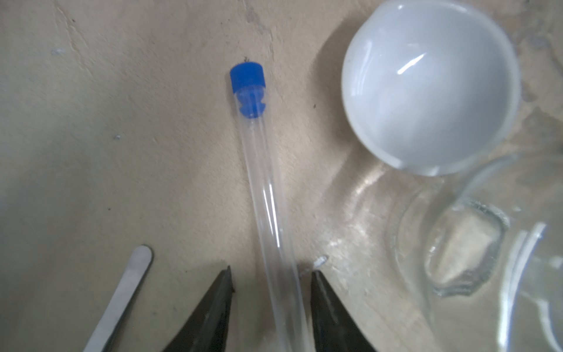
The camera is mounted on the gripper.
Between the table at pixel [121, 121] and pixel [381, 22], the one that lies farther from the camera is the table at pixel [121, 121].
The distance between the lens and the capped test tube at pixel [264, 194] is 9.8 cm.
Along the camera's viewing axis, the metal tweezers at pixel [127, 293] are 9.9 cm out.
Relative to the camera, the white bowl at pixel [426, 85] sits at a depth of 8.7 cm.
The distance between the camera and pixel [251, 289] comes out to 9.8 cm.
Pixel [314, 54] is at a depth of 9.9 cm.
Straight-line distance, the metal tweezers at pixel [127, 293] to the white bowl at pixel [426, 85]: 16.9 cm.
Depth-wise, of pixel [354, 45] and pixel [280, 168], the nearer is pixel [354, 45].
